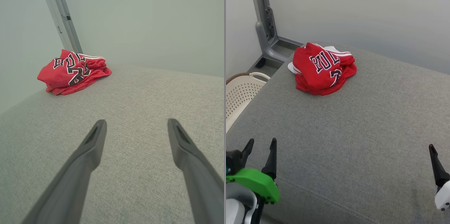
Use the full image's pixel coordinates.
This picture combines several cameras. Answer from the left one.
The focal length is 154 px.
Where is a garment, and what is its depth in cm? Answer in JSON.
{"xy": [73, 72], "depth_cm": 40.2}
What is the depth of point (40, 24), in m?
0.751
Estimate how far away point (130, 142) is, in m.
0.252
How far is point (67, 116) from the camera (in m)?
0.336
